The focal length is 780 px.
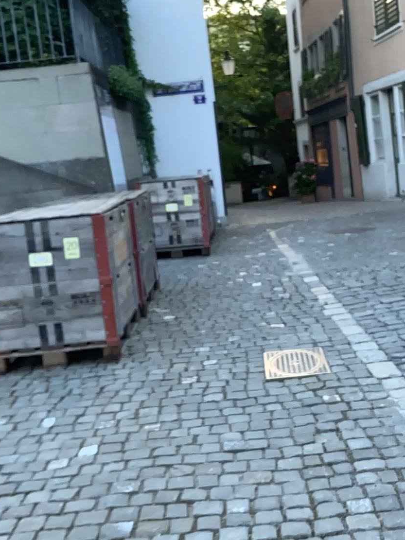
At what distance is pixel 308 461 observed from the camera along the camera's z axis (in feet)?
10.4

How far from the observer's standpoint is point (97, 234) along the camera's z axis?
4890 millimetres

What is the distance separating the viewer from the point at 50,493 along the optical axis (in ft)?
10.2

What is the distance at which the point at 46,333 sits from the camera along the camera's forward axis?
4.91m

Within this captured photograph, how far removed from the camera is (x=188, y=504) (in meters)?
2.89

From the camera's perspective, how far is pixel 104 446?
3540mm

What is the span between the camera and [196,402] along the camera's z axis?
3.99 m

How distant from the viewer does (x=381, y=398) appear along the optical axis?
3749 mm

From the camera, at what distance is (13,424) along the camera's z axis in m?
3.96
